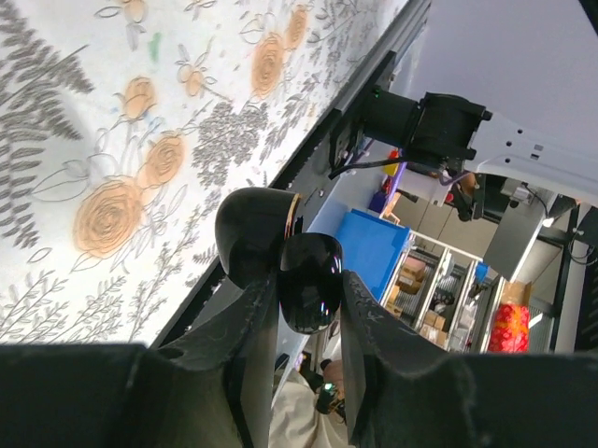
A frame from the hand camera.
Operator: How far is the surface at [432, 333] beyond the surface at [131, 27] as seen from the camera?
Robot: 3.808 meters
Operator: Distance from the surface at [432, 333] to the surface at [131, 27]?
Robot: 4.228 meters
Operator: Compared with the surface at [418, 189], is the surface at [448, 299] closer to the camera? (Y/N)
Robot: N
